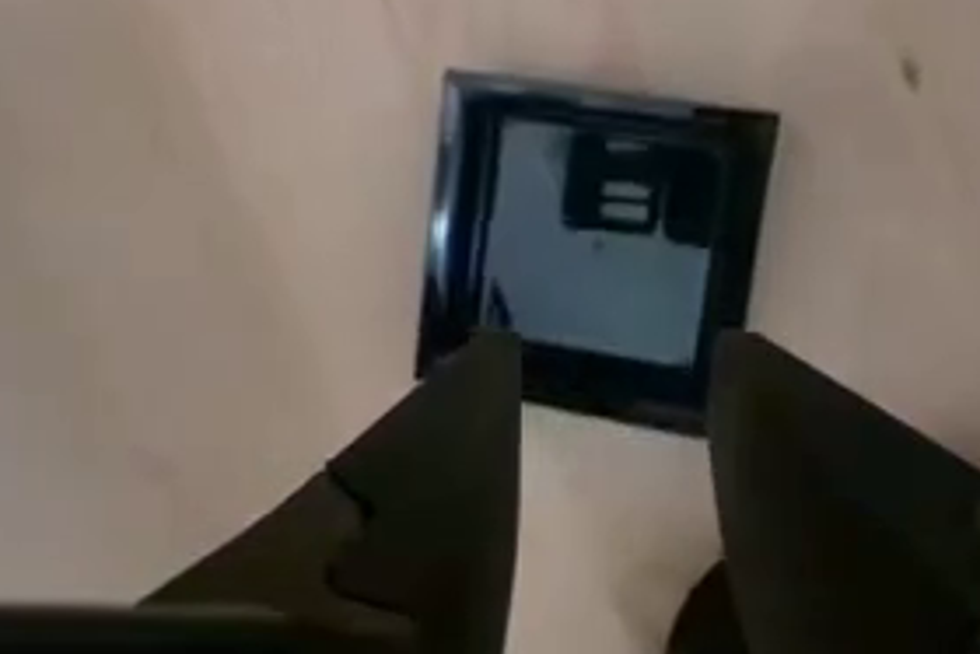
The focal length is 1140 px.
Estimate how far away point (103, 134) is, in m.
0.253
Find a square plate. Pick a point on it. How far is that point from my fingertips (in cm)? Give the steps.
Where the fingertips would meet: at (580, 388), depth ≈ 11.0 cm
Square plate: at (610, 236), depth ≈ 21.9 cm
Ahead = object depth - fingertip depth = 21.9 - 11.0 = 10.9 cm
Right of the fingertips ≈ 1.6 cm
Down from the fingertips ≈ -1.0 cm
Straight-line distance = √(ahead² + right² + down²) = √(10.9² + 1.6² + (-1.0)²) = 11.1 cm
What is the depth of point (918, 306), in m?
0.214
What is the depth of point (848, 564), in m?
0.065
